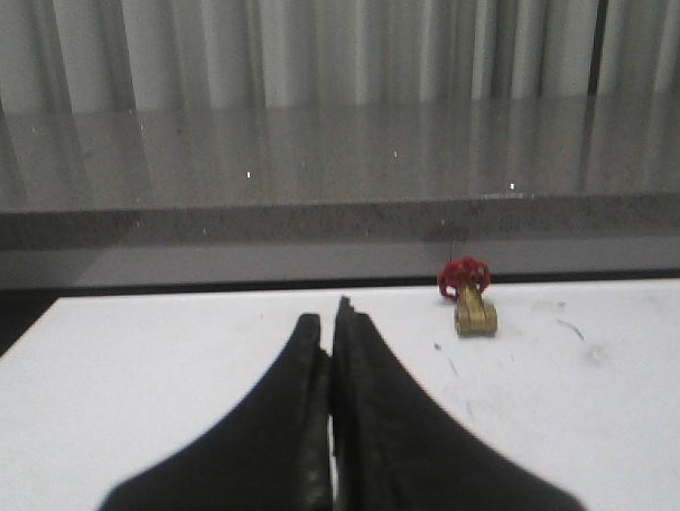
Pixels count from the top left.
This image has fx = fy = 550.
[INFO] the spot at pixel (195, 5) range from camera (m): 1.086
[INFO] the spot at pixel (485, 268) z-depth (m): 0.527
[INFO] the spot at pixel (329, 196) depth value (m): 0.578
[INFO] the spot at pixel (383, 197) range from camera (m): 0.567
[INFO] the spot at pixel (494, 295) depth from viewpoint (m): 0.568
